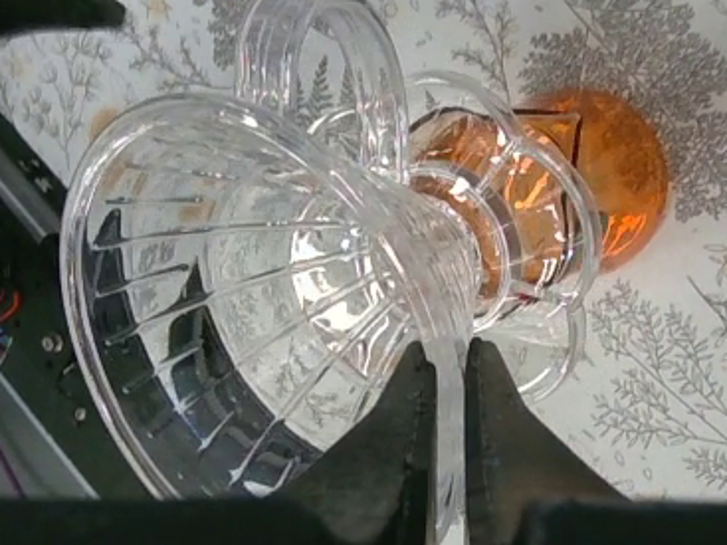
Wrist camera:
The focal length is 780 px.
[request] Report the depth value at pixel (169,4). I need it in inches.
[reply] About 18.6 inches.
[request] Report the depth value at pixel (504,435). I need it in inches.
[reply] About 3.7 inches.
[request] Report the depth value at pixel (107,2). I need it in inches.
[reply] About 10.4 inches.
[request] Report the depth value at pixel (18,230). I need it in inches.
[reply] About 22.7 inches.
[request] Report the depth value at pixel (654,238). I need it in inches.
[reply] About 13.7 inches.
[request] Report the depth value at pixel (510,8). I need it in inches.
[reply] About 14.4 inches.
